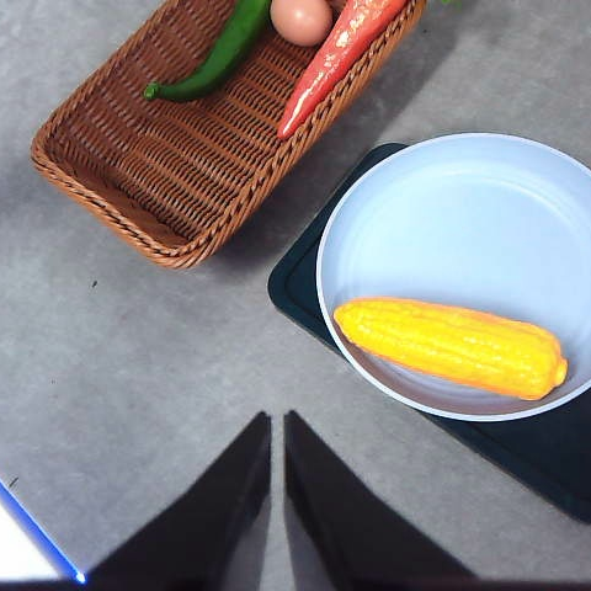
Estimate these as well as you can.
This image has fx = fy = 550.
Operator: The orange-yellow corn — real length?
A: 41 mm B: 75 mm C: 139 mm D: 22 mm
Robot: C
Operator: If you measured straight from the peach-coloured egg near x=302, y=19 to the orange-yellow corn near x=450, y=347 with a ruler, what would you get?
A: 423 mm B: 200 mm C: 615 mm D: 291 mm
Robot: D
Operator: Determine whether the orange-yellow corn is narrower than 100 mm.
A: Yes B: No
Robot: A
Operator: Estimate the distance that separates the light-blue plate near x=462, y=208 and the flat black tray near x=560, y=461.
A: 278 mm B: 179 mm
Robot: B
